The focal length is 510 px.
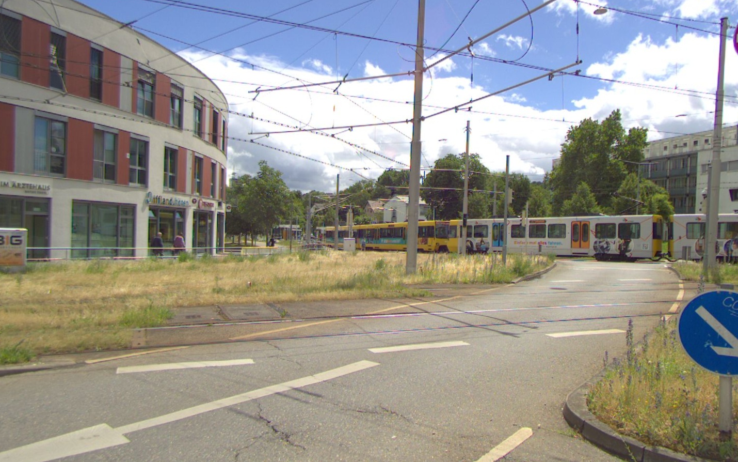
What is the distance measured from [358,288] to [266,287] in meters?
2.32

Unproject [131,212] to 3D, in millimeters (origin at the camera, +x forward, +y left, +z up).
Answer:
(29289, 13809, 1051)

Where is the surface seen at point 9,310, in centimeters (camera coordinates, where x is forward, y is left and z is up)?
(823, 590, -125)

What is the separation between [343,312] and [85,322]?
14.1 feet

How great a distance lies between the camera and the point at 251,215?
45569 mm

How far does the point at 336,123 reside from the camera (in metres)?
18.5

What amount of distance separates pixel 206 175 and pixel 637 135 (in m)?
66.0

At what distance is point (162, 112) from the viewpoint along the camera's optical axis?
31.7m

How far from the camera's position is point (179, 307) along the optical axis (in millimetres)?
9192

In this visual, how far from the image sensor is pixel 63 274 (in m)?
14.8

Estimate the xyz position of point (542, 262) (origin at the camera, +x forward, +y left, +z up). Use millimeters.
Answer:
(22587, -7675, -1362)

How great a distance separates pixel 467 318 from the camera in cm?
893

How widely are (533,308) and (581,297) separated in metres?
2.64

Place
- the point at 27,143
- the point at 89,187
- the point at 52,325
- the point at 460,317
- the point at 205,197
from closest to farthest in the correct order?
the point at 52,325 → the point at 460,317 → the point at 27,143 → the point at 89,187 → the point at 205,197

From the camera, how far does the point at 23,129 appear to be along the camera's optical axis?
23.1 meters

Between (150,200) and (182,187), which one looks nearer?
(150,200)

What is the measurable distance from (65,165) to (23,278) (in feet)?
43.6

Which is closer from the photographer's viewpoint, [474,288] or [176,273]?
[474,288]

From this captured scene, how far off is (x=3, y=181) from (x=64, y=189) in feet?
9.38

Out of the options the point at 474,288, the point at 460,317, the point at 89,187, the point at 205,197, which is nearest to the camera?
the point at 460,317

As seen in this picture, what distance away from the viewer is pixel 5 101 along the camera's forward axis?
22.4 m

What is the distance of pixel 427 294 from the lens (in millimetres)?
12182
